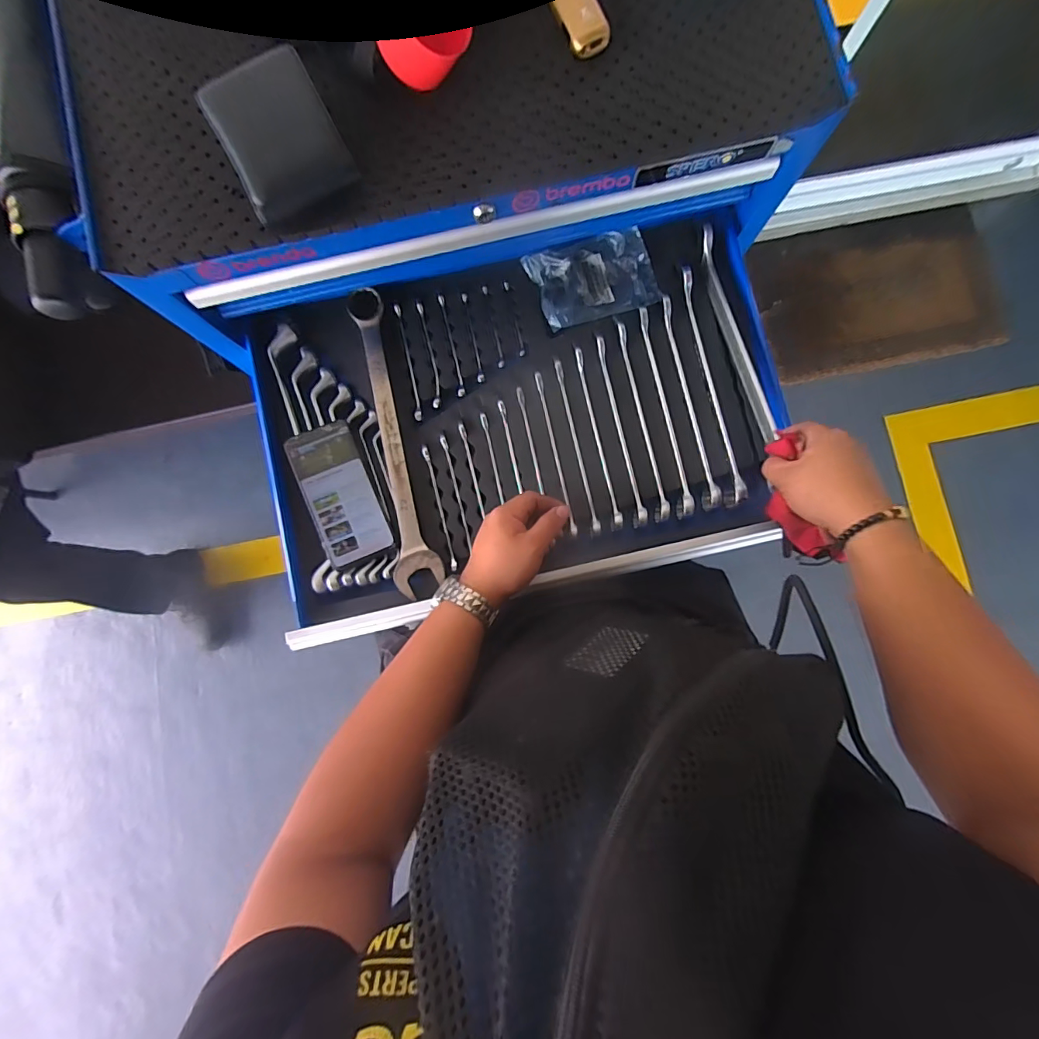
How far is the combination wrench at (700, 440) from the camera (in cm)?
53.8
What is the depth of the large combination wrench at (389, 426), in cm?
53.9
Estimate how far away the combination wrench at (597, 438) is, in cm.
54.2
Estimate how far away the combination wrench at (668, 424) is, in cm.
53.8
